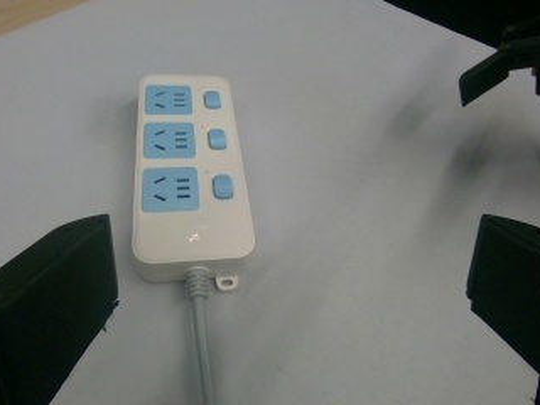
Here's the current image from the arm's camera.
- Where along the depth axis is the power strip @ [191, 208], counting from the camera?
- Around 22.4 cm
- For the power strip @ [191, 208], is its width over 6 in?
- No
